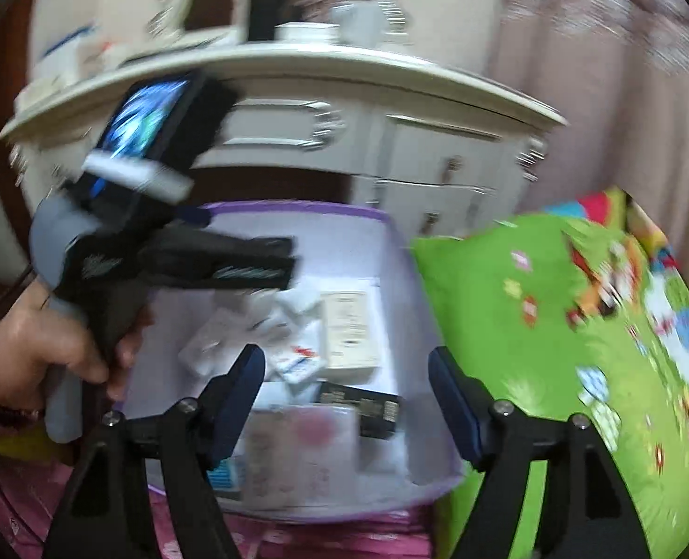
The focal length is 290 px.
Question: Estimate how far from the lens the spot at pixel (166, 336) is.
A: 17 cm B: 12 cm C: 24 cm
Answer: C

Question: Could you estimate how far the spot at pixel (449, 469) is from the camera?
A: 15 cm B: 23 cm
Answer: A

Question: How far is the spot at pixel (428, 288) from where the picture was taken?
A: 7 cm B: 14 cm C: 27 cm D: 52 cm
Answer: C

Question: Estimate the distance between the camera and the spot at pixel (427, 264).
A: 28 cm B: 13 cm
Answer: A

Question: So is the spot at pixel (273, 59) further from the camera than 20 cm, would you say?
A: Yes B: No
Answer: A

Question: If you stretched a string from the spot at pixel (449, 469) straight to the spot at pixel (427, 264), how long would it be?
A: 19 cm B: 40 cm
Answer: A

